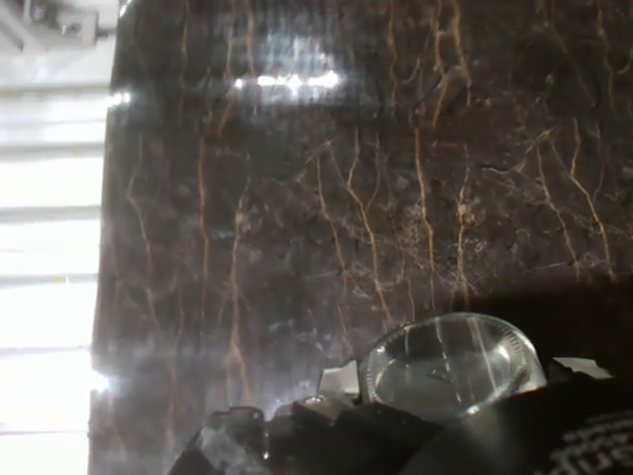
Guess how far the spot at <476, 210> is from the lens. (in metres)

0.385

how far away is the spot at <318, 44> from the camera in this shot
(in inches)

16.8

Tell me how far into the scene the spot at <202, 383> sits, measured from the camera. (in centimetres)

37.3

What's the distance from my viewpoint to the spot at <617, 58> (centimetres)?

40.4

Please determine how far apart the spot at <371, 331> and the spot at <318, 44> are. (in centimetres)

20.6

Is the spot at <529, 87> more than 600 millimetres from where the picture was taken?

no

